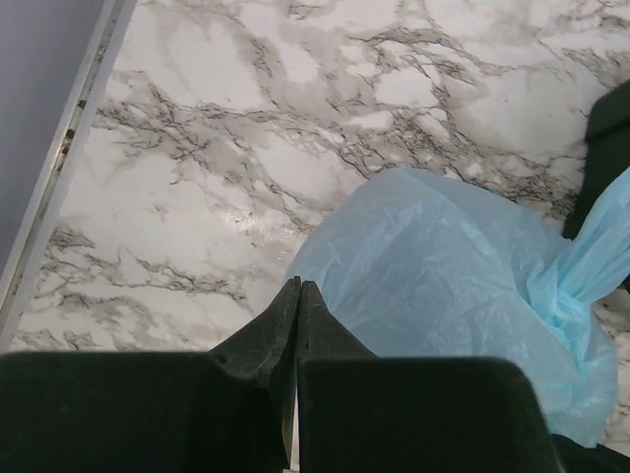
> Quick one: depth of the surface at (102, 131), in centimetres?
34.9 cm
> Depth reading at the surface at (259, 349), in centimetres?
8.2 cm
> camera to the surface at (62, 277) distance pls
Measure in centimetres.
34.0 cm
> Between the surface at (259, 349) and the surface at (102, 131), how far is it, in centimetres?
34.7 cm
